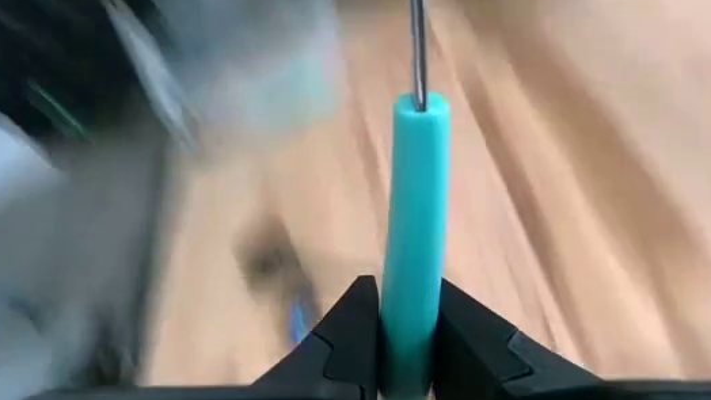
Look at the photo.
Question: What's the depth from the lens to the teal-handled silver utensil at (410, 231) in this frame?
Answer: Around 7.4cm.

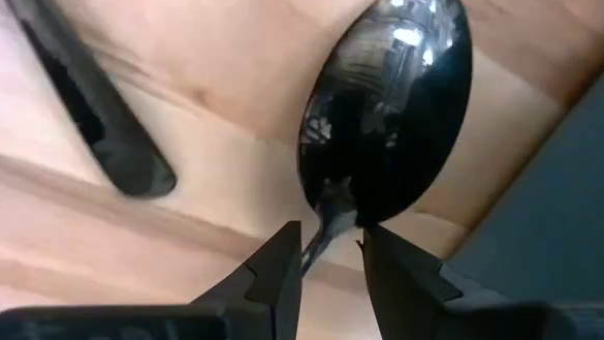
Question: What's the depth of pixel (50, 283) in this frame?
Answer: Around 12.7cm.

